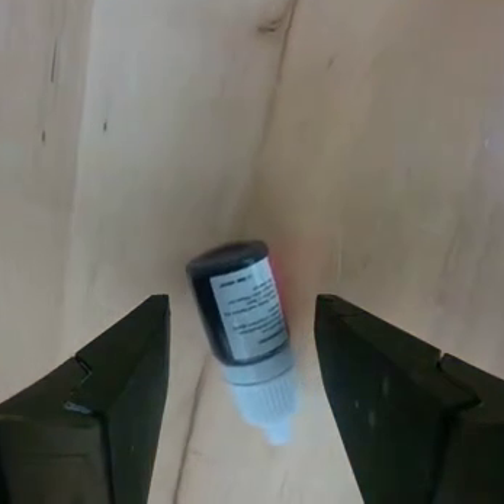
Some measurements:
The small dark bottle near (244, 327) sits 0.8cm from the gripper's fingertips.
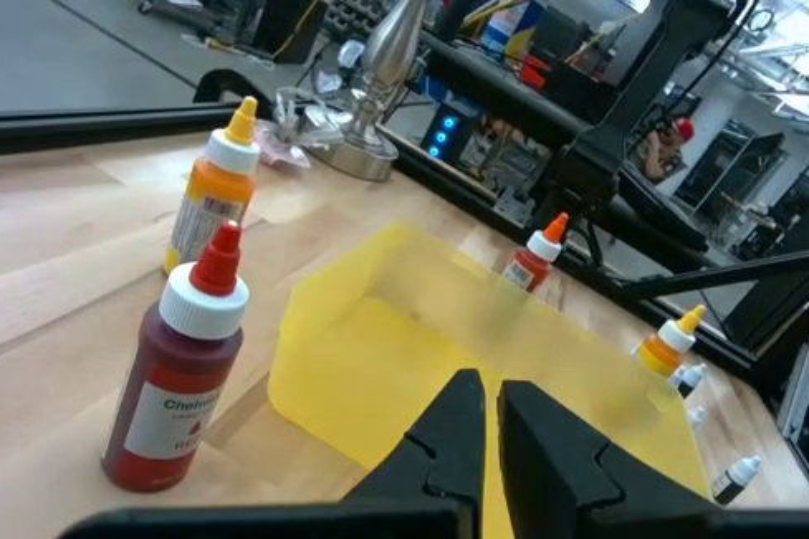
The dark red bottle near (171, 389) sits 14.2cm from the gripper's fingertips.
